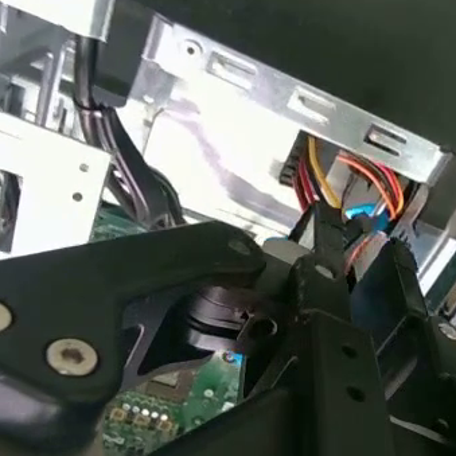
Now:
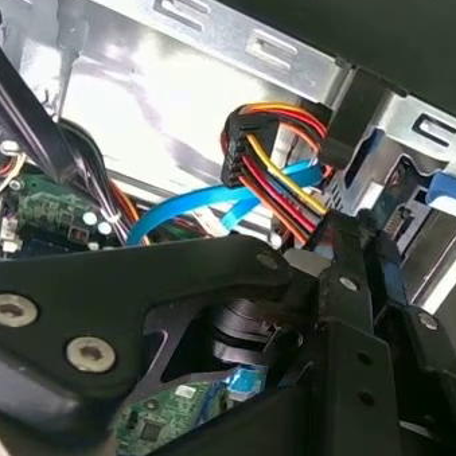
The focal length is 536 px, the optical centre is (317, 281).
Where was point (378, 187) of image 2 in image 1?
[455, 243]
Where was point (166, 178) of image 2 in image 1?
[222, 210]
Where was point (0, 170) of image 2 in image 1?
hidden
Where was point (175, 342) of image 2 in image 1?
on the gripper
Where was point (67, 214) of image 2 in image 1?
hidden
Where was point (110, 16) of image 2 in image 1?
hidden
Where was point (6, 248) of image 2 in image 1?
hidden
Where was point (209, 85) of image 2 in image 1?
[268, 125]
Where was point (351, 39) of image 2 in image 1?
out of view
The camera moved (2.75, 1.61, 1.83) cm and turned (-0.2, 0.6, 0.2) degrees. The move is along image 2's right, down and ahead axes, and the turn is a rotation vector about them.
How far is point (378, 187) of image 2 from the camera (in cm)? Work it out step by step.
Match in image 1: (455, 243)
Lens distortion: small
With the camera's turn undone = (455, 243) rotated by (0.2, -0.6, -0.2) degrees = (449, 241)
Shift in x = 449 - 378 = 71 px
Pixels from centre = 449 - 317 = 132 px
Depth = (focal length × move right - pixels from centre × move ahead) / shift = (536 × 2.75 - 132 × 1.83) / 71 = (1474 - 241.56) / 71 = 1232.44 / 71 = 17.4 cm
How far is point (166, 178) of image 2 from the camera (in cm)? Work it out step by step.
Match in image 1: (222, 210)
Lens distortion: small
With the camera's turn undone = (222, 210) rotated by (0.2, -0.6, -0.2) degrees = (216, 208)
Shift in x = 216 - 166 = 50 px
Pixels from centre = 216 - 317 = -101 px
Depth = (focal length × move right - pixels from centre × move ahead) / shift = (536 × 2.75 - (-101) × 1.83) / 50 = (1474 - (-184.83)) / 50 = 1658.83 / 50 = 33.2 cm
